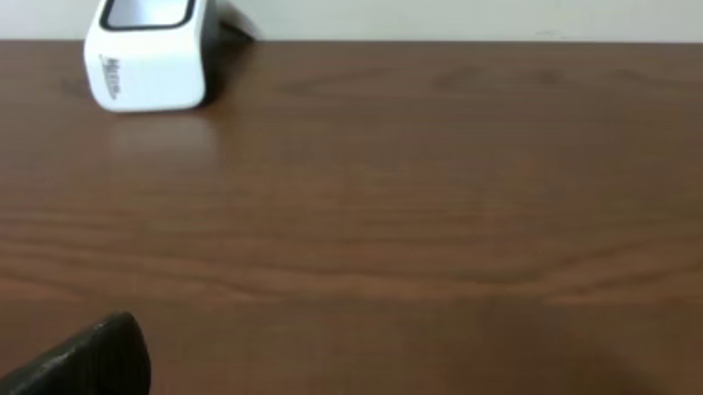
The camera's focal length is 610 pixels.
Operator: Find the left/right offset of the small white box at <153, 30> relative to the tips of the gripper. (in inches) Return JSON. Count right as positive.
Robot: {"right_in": -8.7}
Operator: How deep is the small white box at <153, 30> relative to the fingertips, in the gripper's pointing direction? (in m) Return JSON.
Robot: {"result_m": 0.376}
